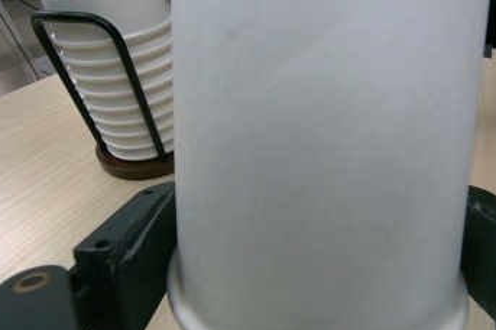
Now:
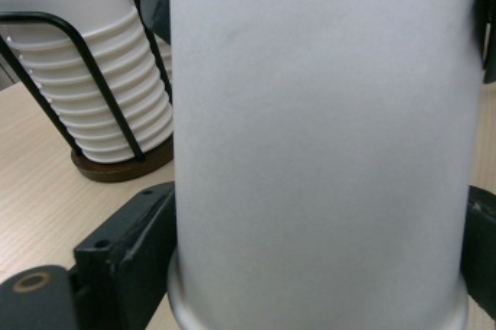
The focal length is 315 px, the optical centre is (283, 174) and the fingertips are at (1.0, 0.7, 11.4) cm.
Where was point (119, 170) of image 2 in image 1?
[141, 168]
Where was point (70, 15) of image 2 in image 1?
[114, 17]
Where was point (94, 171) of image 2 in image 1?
[117, 167]
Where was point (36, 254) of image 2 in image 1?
[56, 243]
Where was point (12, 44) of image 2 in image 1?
[55, 41]
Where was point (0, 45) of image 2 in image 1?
[44, 41]
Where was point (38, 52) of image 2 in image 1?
[79, 50]
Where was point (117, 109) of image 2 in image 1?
[147, 109]
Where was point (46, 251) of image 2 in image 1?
[66, 241]
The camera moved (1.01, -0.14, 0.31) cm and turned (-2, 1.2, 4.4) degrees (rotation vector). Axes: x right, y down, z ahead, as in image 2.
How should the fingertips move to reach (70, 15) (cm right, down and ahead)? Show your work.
Same point in image 1: (114, 17)
Lens distortion: small
Corrected for the turn = (114, 17) rotated by (2, -1.2, -4.4) degrees = (90, 15)
Disparity in x = 90 - 70 = 20 px
Pixels from centre = 90 - 283 = -193 px
Depth = (focal length × move right - pixels from centre × move ahead) / disparity = (315 × 1.01 - (-193) × 0.31) / 20 = (318.15 - (-59.83)) / 20 = 377.98 / 20 = 18.9 cm
Right of the camera ≈ -13.0 cm
Down from the camera ≈ -9.7 cm
From the fingertips = (right, down, depth) - fingertips = (-13.0, -9.7, 18.9) - (1.0, 0.7, 11.4) = (-14.0, -10.4, 7.5) cm
Is that point where the fingertips would close? no
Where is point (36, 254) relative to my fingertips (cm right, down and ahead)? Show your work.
Same point in image 1: (56, 243)
Lens distortion: small, but the point shifts too little to triangulate reliably
Estimated depth ≈ 21.1 cm
Right of the camera ≈ -16.7 cm
Down from the camera ≈ 5.4 cm
From the fingertips = (right, down, depth) - fingertips = (-16.7, 5.4, 21.1) - (1.0, 0.7, 11.4) = (-17.7, 4.7, 9.7) cm
Is that point where the fingertips would close? no
